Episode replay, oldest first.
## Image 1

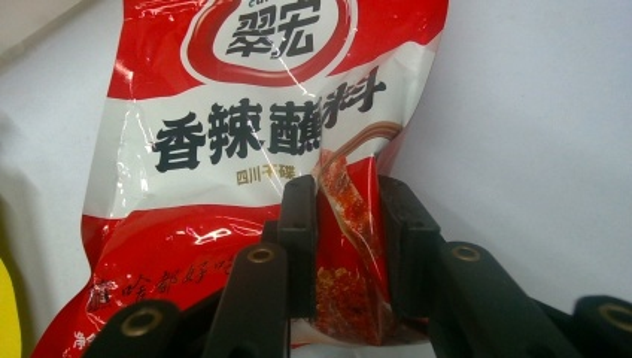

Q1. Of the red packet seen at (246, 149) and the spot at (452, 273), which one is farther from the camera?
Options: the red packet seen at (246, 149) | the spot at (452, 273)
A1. the red packet seen at (246, 149)

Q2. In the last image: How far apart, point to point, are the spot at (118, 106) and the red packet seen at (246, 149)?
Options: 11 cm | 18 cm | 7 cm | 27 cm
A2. 7 cm

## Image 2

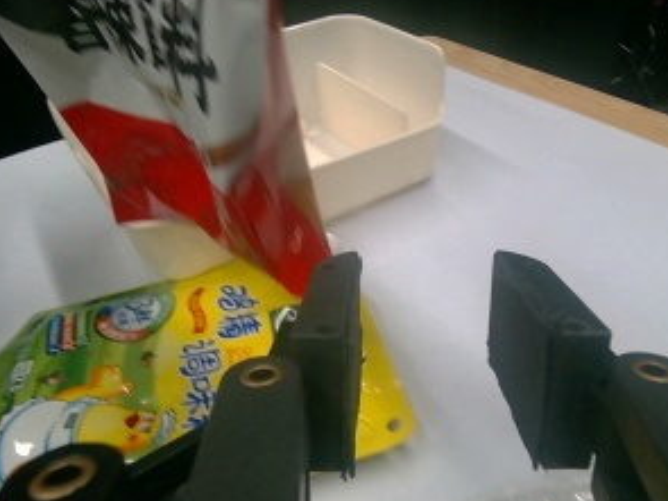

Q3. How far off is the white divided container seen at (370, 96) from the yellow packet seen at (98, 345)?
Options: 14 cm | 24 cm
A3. 24 cm

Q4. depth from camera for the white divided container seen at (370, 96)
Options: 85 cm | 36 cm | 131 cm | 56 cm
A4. 36 cm

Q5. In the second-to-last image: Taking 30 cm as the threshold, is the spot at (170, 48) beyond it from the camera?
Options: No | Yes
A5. No

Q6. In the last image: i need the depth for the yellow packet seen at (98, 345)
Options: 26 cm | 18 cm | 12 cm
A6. 26 cm

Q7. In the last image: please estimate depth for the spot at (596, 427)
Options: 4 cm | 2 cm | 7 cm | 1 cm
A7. 7 cm

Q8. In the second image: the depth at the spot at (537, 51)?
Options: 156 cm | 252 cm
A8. 156 cm

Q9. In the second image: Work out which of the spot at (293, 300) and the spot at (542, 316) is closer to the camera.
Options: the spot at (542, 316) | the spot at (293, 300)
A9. the spot at (542, 316)

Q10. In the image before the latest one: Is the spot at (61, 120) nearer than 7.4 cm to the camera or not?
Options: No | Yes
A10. No

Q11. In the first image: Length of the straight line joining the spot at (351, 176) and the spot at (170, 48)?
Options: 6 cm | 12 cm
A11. 12 cm

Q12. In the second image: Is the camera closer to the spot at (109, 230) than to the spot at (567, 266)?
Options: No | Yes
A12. No

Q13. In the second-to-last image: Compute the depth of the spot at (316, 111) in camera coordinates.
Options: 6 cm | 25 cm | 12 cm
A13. 12 cm

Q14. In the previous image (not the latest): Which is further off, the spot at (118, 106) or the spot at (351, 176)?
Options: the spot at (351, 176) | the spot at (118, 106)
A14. the spot at (118, 106)

